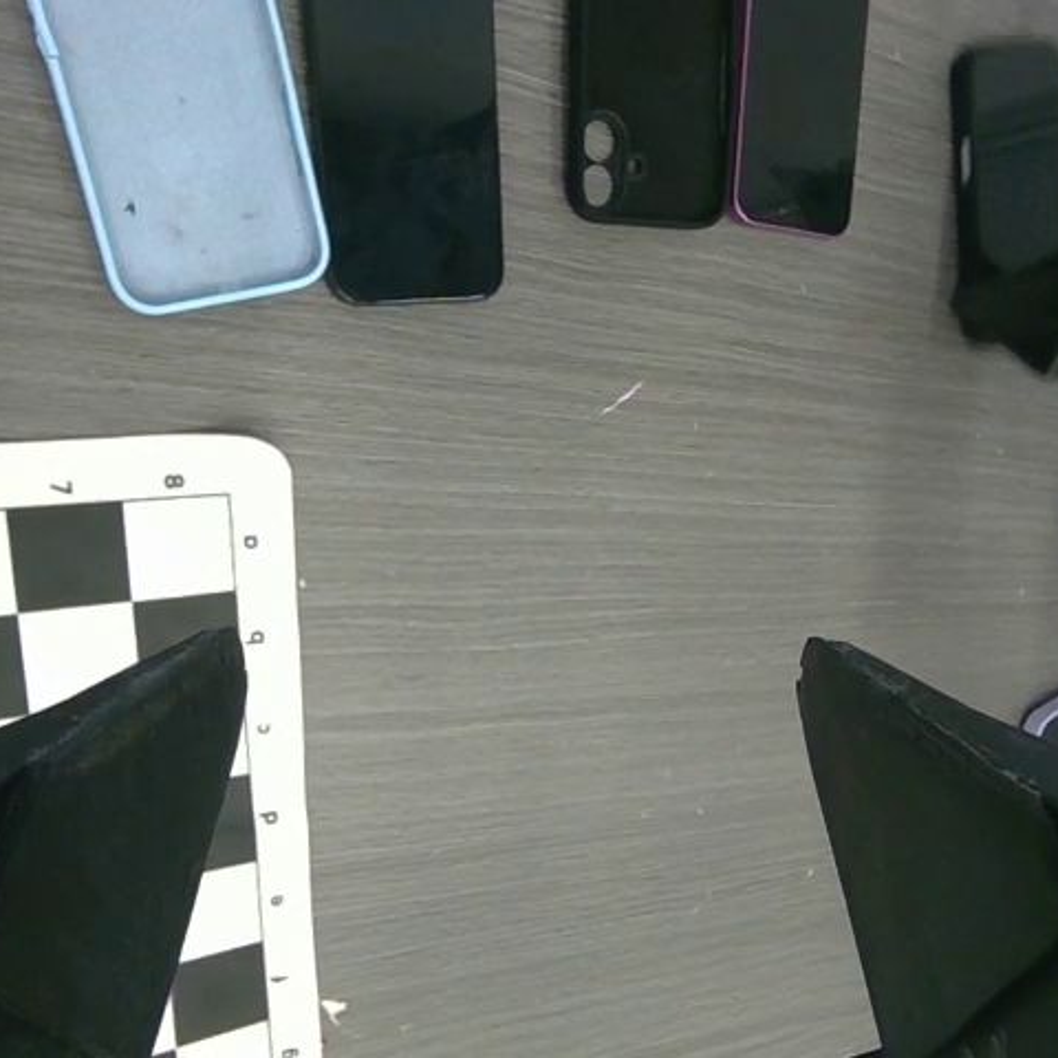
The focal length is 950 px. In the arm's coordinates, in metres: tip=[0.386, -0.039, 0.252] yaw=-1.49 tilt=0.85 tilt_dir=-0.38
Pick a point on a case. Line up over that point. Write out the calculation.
Case: pixel (168, 67)
Spot straight below the gripper: (243, 506)
Error right in the image ≈ -0.021 m
Error up in the image ≈ 0.150 m
Image right, in the arm's axes = (cos(yaw), sin(yaw)) = (cos(-1.49), sin(-1.49)) = (0.081, -0.997)
Image up, in the arm's axes = (-sin(yaw), cos(yaw)) = (0.997, 0.081)
Move = error right × image right + error up × image up = -0.021 × (0.081, -0.997) + 0.150 × (0.997, 0.081) = (0.148, 0.033) m
New position = tip + move = (0.386, -0.039) + (0.148, 0.033) = (0.534, -0.006) m
Distance to move = √(0.148² + 0.033²) = 0.152 m
Already lined up (within 0.02 m)? 0.152 ≥ 0.02, so no
